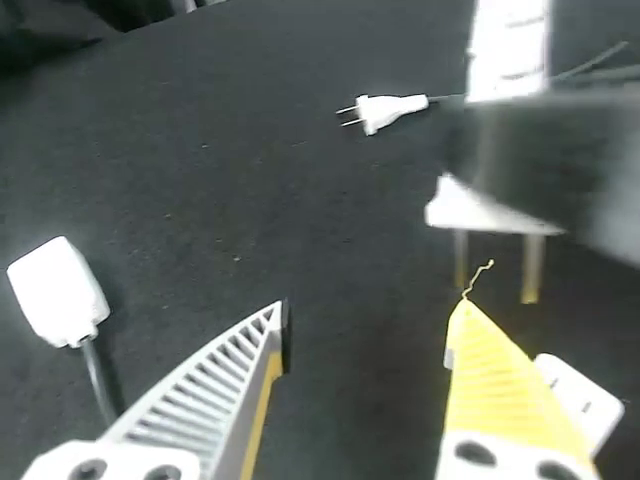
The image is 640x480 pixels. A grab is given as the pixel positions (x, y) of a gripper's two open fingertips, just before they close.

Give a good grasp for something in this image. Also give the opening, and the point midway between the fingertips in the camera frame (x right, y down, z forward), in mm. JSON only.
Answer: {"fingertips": [[378, 95], [397, 141]], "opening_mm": 45, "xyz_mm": [49, -74, 285]}

